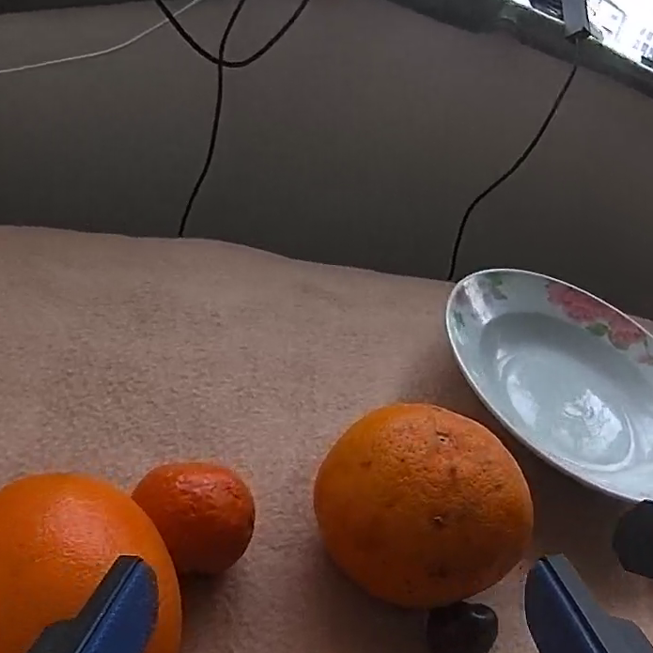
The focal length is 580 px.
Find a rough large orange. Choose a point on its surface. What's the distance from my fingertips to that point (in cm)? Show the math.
Where the fingertips would meet: at (342, 560), depth ≈ 13.1 cm
Rough large orange: at (424, 504), depth ≈ 16.8 cm
Ahead = object depth - fingertip depth = 16.8 - 13.1 = 3.7 cm
Right of the fingertips ≈ 2.4 cm
Down from the fingertips ≈ -0.7 cm
Straight-line distance = √(ahead² + right² + down²) = √(3.7² + 2.4² + (-0.7)²) = 4.5 cm
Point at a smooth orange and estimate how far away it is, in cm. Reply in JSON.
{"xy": [45, 565], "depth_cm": 11.4}
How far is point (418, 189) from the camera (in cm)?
46.3
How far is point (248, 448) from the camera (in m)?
0.229
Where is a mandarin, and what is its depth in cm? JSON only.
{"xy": [195, 518], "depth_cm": 16.5}
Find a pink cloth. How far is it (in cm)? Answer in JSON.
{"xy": [73, 349], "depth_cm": 23.6}
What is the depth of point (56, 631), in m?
0.085
